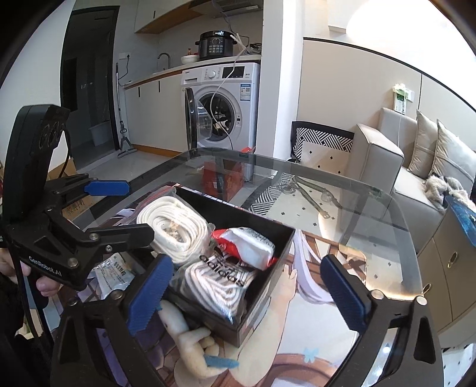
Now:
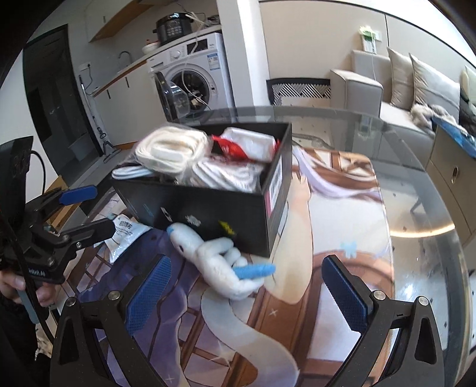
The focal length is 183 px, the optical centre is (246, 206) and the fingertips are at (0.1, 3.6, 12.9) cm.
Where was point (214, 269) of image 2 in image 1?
[189, 357]
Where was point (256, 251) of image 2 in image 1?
[229, 341]
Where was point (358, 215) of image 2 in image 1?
[331, 323]
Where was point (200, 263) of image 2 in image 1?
[180, 346]
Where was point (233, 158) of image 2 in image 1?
[228, 257]
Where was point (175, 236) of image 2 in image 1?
[162, 315]
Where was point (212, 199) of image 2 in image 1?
[197, 311]
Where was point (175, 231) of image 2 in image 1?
[162, 311]
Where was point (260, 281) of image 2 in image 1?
[224, 368]
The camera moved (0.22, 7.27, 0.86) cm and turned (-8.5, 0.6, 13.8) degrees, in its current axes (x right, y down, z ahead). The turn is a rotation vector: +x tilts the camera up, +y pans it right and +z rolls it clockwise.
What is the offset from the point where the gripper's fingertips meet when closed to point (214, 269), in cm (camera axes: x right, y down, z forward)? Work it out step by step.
In image 1: (189, 357)
Lens distortion: too large to triangulate
Depth ≈ 11.6 cm
Right of the camera ≈ -2.2 cm
Down from the camera ≈ 4.2 cm
From the fingertips = (right, down, depth) - fingertips = (-2.2, 4.2, 11.6) - (0.1, 3.6, 12.9) = (-2.3, 0.6, -1.3) cm
Would closing now pinch that exact spot? maybe
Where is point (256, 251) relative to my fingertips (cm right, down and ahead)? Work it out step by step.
In image 1: (229, 341)
Lens distortion: too large to triangulate
Depth ≈ 15.1 cm
Right of the camera = (x - centre x) · depth / focal length = (256 - 246) · 15.1 / 183 = 0.8 cm
Down from the camera = (y - centre y) · depth / focal length = (251 - 206) · 15.1 / 183 = 3.7 cm
From the fingertips = (right, down, depth) - fingertips = (0.8, 3.7, 15.1) - (0.1, 3.6, 12.9) = (0.7, 0.1, 2.2) cm
Would closing now pinch that exact spot? no
